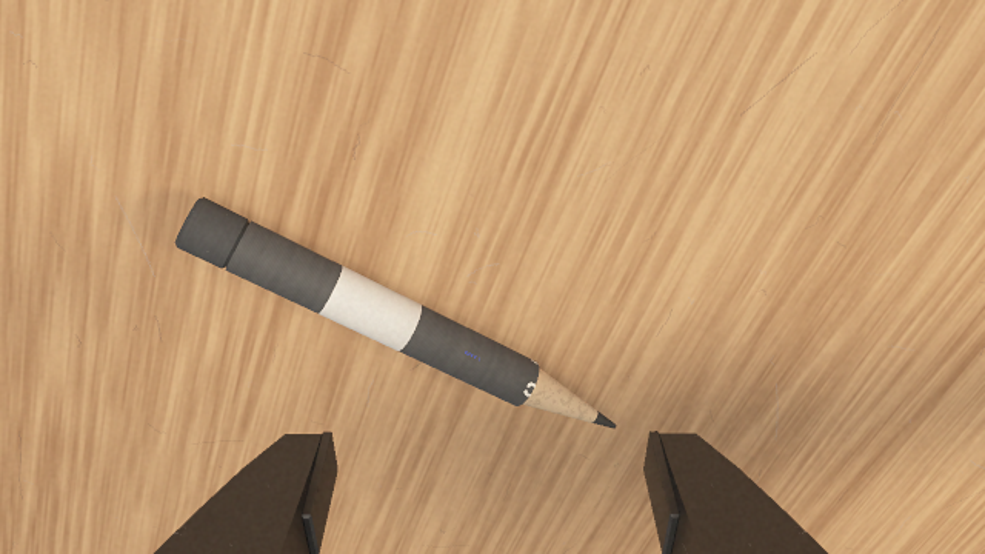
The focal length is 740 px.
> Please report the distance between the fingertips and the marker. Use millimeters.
79
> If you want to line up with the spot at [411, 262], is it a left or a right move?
left
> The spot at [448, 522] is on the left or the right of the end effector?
left
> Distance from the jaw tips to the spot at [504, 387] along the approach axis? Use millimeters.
68
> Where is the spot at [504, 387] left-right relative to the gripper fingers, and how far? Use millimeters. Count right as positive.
4
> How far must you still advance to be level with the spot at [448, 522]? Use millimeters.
79
